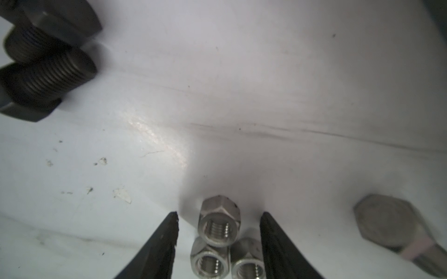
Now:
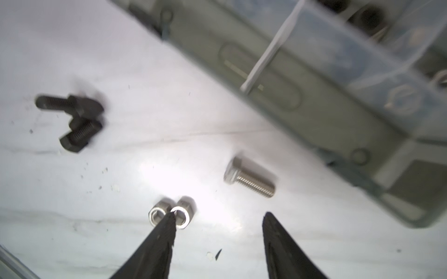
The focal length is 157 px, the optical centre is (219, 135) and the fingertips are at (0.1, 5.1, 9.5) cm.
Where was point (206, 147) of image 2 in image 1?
[329, 162]
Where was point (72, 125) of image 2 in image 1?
[13, 48]
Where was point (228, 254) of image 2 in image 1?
out of view
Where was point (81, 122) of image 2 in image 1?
[42, 46]
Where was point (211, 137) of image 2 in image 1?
[350, 144]
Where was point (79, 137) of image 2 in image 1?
[35, 86]
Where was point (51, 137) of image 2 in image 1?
out of view
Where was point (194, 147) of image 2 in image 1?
[305, 157]
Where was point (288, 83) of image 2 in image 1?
out of view
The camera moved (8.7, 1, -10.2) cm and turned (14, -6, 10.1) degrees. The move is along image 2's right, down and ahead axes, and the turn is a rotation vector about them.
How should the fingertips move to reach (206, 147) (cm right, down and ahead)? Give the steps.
Same point in image 1: (329, 162)
Lens distortion: small
Without the rotation = (329, 162) rotated by (-14, 6, -10.1) degrees = (371, 183)
Shift in x = 371 - 206 = 165 px
Pixels from centre = 371 - 219 = 152 px
Depth = (focal length * move right - pixels from centre * move ahead) / shift = (157 * 8.7 - 152 * (-10.2)) / 165 = (1365.9 - (-1550.4)) / 165 = 2916.3 / 165 = 17.7 cm
Right of the camera = (x - centre x) * depth / focal length = (206 - 219) * 17.7 / 157 = -1.5 cm
Down from the camera = (y - centre y) * depth / focal length = (147 - 135) * 17.7 / 157 = 1.4 cm
From the fingertips = (right, down, depth) - fingertips = (-1.5, 1.4, 17.7) - (0.1, 5.1, 9.5) = (-1.6, -3.7, 8.2) cm
Between the fingers? no
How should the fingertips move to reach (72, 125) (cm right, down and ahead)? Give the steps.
Same point in image 1: (13, 48)
Lens distortion: small
Without the rotation = (13, 48) rotated by (-14, 6, -10.1) degrees = (57, 128)
Shift in x = 57 - 72 = -15 px
Pixels from centre = 57 - 219 = -162 px
Depth = (focal length * move right - pixels from centre * move ahead) / shift = (157 * 8.7 - (-162) * (-10.2)) / (-15) = (1365.9 - 1652.4) / (-15) = -286.5 / (-15) = 19.1 cm
Right of the camera = (x - centre x) * depth / focal length = (72 - 219) * 19.1 / 157 = -17.9 cm
Down from the camera = (y - centre y) * depth / focal length = (125 - 135) * 19.1 / 157 = -1.2 cm
From the fingertips = (right, down, depth) - fingertips = (-17.9, -1.2, 19.1) - (0.1, 5.1, 9.5) = (-18.0, -6.3, 9.6) cm
Between the fingers? no
